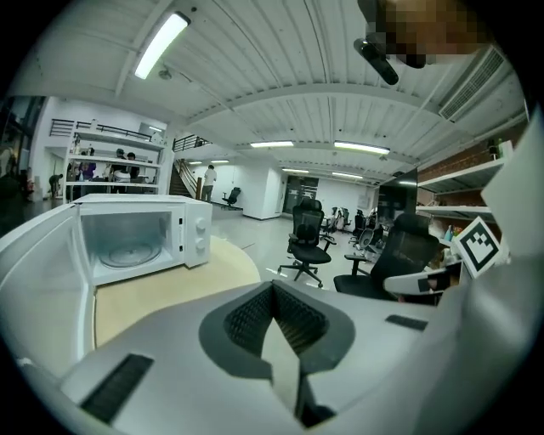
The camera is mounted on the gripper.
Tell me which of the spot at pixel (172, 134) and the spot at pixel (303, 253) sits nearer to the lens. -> Comparing the spot at pixel (172, 134) with the spot at pixel (303, 253), the nearer to the camera is the spot at pixel (303, 253).
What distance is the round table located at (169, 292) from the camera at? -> Measured from the camera, the round table located at (169, 292) is 28 cm away.
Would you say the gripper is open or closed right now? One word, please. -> Open
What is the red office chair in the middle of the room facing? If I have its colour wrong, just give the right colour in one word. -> Black
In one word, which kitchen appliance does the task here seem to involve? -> Microwave
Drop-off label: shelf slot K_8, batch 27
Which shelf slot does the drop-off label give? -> The label gives shelf slot K_8.
